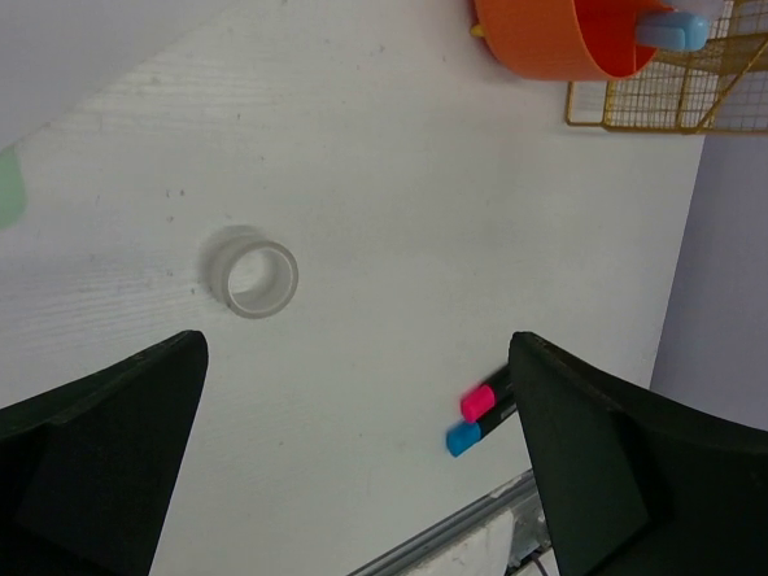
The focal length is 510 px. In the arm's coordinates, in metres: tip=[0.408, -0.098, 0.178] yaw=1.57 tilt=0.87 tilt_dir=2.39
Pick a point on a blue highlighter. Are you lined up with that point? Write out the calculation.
Blue highlighter: pixel (461, 439)
Where the gripper would land, going straight down: (165, 242)
Offset right in the image: about 0.249 m
Offset up in the image: about -0.230 m
Image right, in the arm's axes = (cos(yaw), sin(yaw)) = (cos(1.57), sin(1.57)) = (0.001, 1.000)
Image up, in the arm's axes = (-sin(yaw), cos(yaw)) = (-1.000, 0.001)
Move = offset right * image right + offset up * image up = 0.249 * (0.001, 1.000) + (-0.230) * (-1.000, 0.001) = (0.230, 0.249) m
Target = tip + move = (0.408, -0.098) + (0.230, 0.249) = (0.638, 0.151) m
Distance to move = sqrt(0.230^2 + 0.249^2) = 0.339 m
Lined up (within 0.02 m)? 0.339 >= 0.02, so no
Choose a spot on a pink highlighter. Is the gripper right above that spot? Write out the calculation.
Pink highlighter: pixel (480, 400)
Where the gripper would land, going straight down: (165, 242)
Offset right in the image: about 0.273 m
Offset up in the image: about -0.195 m
Image right, in the arm's axes = (cos(yaw), sin(yaw)) = (cos(1.57), sin(1.57)) = (0.001, 1.000)
Image up, in the arm's axes = (-sin(yaw), cos(yaw)) = (-1.000, 0.001)
Move = offset right * image right + offset up * image up = 0.273 * (0.001, 1.000) + (-0.195) * (-1.000, 0.001) = (0.195, 0.273) m
Target = tip + move = (0.408, -0.098) + (0.195, 0.273) = (0.603, 0.175) m
Distance to move = sqrt(0.195^2 + 0.273^2) = 0.335 m
Lined up (within 0.02 m)? 0.335 >= 0.02, so no
